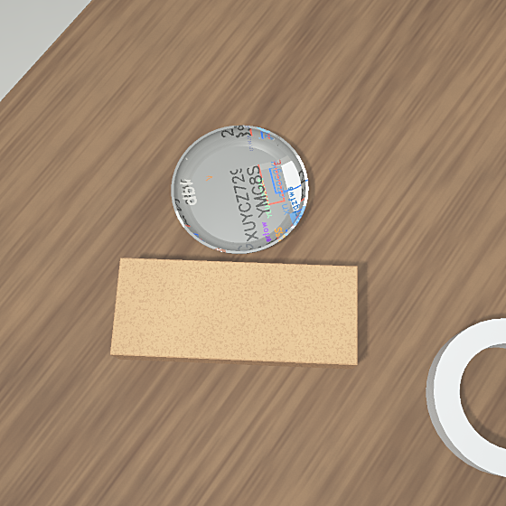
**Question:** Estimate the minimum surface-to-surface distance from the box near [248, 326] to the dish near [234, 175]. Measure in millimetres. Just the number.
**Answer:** 11

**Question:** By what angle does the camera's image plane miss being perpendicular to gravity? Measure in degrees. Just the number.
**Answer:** 16

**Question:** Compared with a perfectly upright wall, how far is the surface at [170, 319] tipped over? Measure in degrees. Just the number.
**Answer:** 90

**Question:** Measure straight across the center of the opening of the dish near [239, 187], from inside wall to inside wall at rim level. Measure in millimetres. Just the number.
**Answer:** 108

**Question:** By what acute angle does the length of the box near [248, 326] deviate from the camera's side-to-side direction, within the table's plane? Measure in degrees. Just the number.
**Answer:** 3

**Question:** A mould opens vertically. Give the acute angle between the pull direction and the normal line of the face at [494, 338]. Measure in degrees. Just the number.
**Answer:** 0

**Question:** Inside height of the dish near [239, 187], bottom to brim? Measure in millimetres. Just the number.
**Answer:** 13

